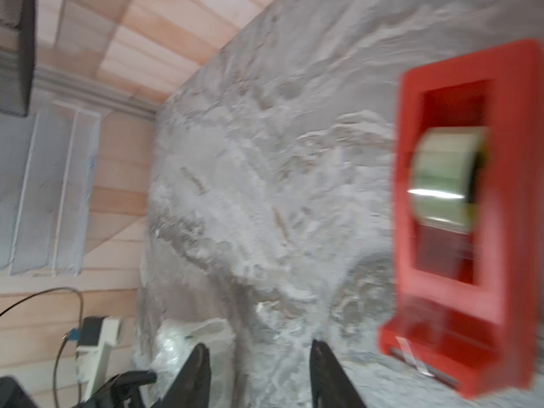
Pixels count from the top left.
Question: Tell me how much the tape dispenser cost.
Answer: The photo doesn't show what the tape dispenser cost, so I can't tell.

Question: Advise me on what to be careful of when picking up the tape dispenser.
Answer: Avoid touching its cutting edge.

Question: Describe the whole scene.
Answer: A red tape dispenser holding a roll of tape sits on a grey, marbled surface, with dark gripper tips at the bottom edge of the view. A clear, crumpled-looking plastic item lies near the gripper. Pale wood planks, a grey panel-like object and a dark cable can be seen on the left.

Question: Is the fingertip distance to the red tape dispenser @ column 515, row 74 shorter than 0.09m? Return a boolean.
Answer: False

